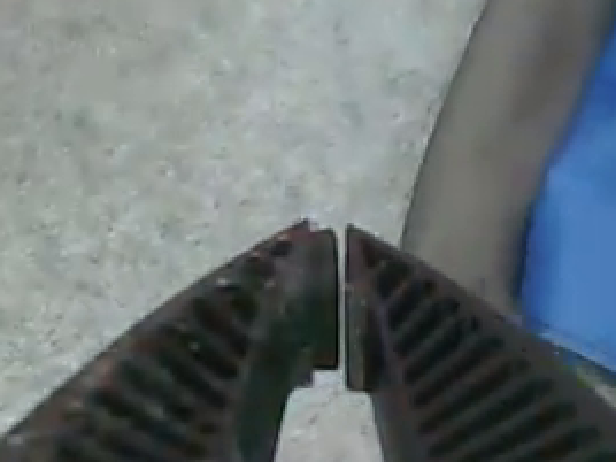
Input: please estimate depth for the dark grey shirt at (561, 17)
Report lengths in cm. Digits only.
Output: 27.3
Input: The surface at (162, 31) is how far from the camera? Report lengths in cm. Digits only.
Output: 26.7
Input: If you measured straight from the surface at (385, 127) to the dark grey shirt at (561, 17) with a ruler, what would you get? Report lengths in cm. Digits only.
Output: 5.7
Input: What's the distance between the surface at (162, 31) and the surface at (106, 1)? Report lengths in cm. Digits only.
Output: 1.5
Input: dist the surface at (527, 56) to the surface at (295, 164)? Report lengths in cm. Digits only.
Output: 6.9
